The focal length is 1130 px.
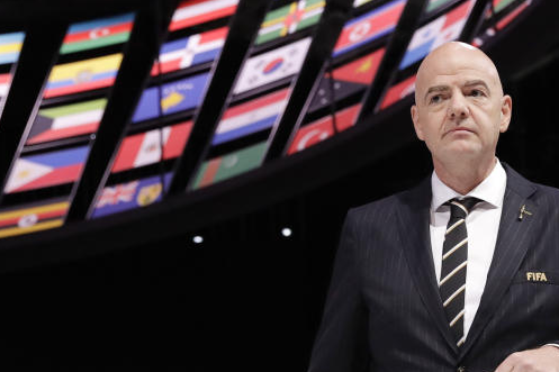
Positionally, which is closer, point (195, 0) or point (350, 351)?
point (350, 351)

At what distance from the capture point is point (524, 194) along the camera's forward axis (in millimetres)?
1756

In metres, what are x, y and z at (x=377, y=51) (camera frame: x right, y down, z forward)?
(0.61, -0.84, 7.11)

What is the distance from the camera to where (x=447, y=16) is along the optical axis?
682cm

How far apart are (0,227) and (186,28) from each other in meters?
2.04

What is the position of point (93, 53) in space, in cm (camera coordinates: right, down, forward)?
(-145, -104, 893)

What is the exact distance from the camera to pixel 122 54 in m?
8.84

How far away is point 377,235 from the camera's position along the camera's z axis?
179 centimetres

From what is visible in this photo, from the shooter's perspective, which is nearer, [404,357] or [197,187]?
[404,357]

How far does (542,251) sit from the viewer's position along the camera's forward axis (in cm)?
168

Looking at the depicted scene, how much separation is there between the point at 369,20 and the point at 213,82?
1.46m

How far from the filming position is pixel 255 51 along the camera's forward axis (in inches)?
323

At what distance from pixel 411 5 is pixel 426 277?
5.65 meters

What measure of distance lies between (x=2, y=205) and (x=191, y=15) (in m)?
2.03

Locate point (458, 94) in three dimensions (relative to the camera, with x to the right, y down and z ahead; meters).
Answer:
(0.28, -0.14, 1.75)

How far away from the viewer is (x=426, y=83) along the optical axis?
5.88 feet

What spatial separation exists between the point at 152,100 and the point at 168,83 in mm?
196

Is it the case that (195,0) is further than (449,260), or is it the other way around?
(195,0)

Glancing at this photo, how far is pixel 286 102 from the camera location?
764 cm

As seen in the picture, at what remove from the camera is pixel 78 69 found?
8.90 metres

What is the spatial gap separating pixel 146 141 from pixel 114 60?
35.6 inches
